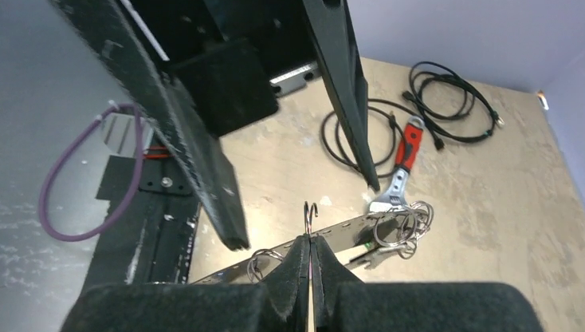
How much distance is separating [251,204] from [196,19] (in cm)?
36.2

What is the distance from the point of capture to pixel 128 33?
14.0 centimetres

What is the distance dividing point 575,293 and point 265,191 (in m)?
0.538

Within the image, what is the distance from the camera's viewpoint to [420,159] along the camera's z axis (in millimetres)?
608

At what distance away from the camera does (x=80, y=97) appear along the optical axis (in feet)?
1.741

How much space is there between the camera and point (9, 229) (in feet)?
1.391

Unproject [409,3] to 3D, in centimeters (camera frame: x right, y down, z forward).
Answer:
(21.8, -30.3, 63.1)

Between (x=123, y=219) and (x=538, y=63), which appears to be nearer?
(x=123, y=219)

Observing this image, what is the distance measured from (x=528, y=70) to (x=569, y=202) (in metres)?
0.312

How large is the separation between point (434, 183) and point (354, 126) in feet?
1.649

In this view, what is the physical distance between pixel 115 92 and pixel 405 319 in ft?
1.963

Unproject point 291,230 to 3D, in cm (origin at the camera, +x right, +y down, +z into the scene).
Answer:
(-0.1, 9.2, 49.6)

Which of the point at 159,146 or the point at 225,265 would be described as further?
the point at 159,146

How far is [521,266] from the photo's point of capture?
540 millimetres

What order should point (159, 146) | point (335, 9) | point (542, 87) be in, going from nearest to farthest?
point (335, 9), point (159, 146), point (542, 87)

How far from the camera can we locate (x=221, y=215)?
14.8cm

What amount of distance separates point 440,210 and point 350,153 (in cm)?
17.8

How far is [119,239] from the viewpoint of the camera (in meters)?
0.441

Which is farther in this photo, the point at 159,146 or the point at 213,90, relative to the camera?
the point at 159,146

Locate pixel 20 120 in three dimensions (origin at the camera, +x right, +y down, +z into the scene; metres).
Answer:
(-0.372, -0.063, 0.495)

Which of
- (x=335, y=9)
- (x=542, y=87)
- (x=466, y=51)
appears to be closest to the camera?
(x=335, y=9)

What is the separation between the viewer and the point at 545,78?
30.37 inches

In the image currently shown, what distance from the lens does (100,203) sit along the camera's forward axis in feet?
1.502
